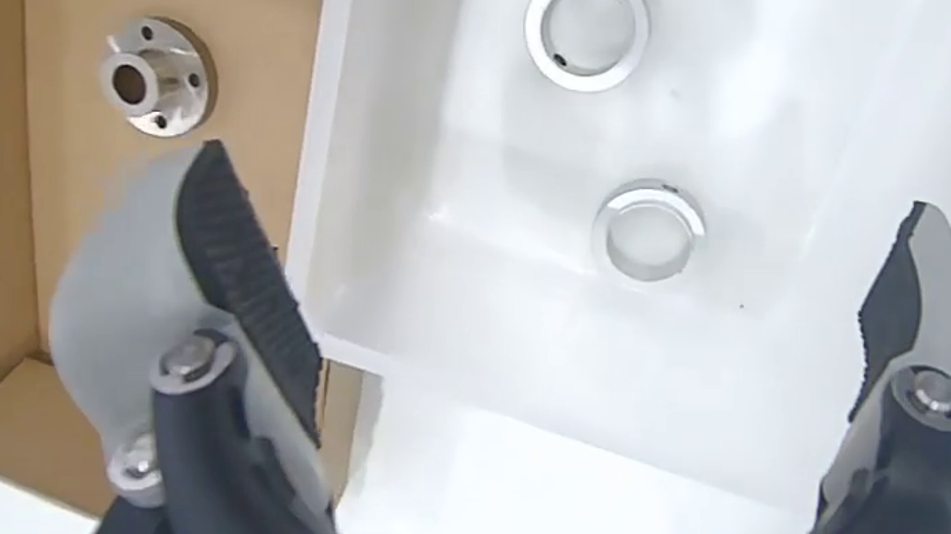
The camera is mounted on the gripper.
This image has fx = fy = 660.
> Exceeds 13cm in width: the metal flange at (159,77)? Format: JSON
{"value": false}
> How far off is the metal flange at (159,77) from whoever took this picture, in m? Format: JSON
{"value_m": 0.29}
